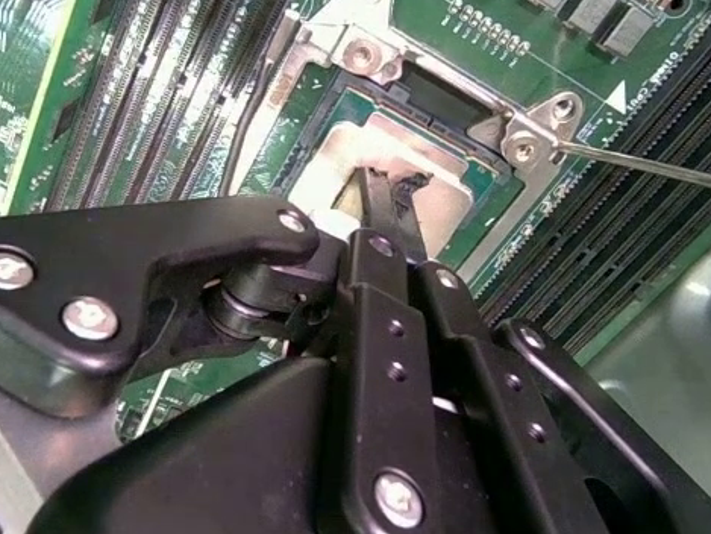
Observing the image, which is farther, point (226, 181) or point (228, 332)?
point (226, 181)

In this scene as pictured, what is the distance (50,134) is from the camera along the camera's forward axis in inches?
5.06

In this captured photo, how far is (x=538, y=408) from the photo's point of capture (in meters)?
0.093

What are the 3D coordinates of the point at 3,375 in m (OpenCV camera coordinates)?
(-0.039, 0.012, 0.065)

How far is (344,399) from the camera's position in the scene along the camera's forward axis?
0.248 ft

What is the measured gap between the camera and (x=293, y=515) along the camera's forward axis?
6.3 cm

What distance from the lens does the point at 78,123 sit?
0.469 ft

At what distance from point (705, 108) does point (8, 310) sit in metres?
0.154

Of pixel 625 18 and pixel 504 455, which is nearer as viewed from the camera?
pixel 504 455

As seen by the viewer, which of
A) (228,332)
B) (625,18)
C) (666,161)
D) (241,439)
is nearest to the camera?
(241,439)

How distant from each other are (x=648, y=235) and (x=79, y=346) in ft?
0.501

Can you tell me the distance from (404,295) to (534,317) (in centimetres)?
9.0

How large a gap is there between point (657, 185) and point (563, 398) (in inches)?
3.11

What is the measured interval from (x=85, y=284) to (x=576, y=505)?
6.6cm

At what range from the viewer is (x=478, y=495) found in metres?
0.080

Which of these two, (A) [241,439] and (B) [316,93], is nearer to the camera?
(A) [241,439]

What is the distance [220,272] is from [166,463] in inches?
1.72

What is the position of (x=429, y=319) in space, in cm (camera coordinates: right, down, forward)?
(1.4, 1.0, 11.3)

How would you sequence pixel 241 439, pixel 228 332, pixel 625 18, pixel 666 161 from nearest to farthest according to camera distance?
pixel 241 439, pixel 228 332, pixel 625 18, pixel 666 161

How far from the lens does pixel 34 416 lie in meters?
0.067

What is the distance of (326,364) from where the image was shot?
0.088m

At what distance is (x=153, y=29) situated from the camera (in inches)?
5.28

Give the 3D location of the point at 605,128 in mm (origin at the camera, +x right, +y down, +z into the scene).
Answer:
(63, -35, 153)
